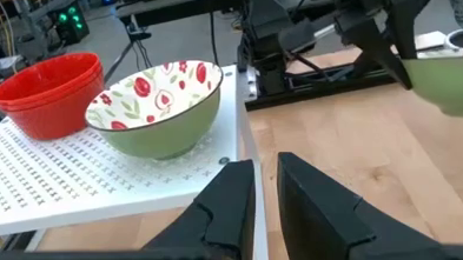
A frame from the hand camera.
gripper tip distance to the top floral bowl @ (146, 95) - 0.29 m.
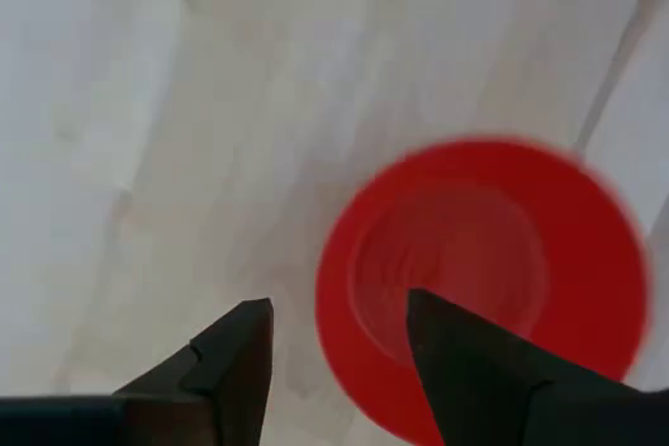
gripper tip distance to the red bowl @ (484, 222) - 0.12 m.
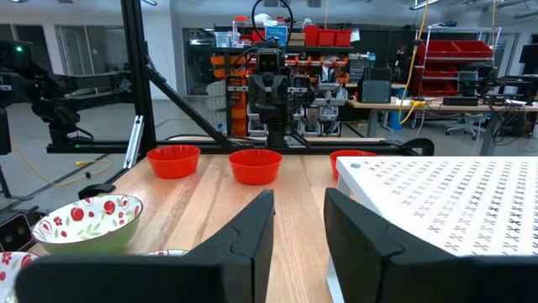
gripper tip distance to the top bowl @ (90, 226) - 0.41 m.
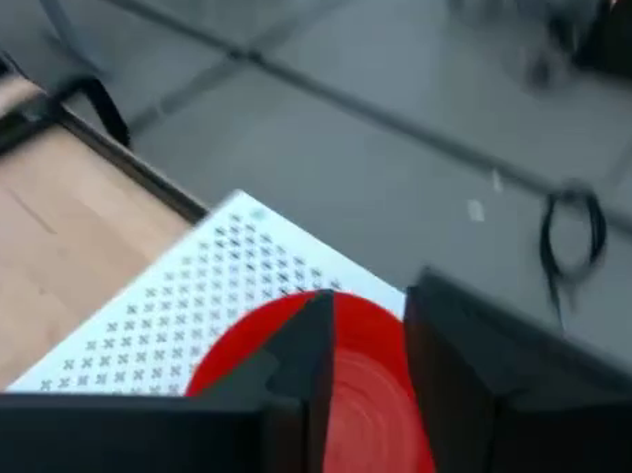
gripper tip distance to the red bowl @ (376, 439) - 0.10 m.
